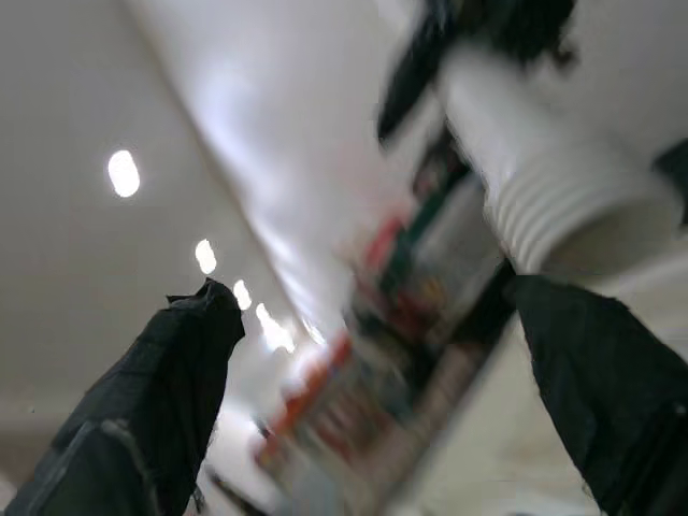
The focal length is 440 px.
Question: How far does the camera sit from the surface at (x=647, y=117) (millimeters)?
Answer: 758

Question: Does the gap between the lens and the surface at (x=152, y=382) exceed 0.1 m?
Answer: Nope.

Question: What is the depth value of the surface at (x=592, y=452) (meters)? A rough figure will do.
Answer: 0.07

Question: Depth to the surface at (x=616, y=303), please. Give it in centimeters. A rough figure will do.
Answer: 8

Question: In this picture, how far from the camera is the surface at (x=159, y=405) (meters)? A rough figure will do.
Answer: 0.06

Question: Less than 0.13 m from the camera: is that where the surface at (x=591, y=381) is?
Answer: Yep.

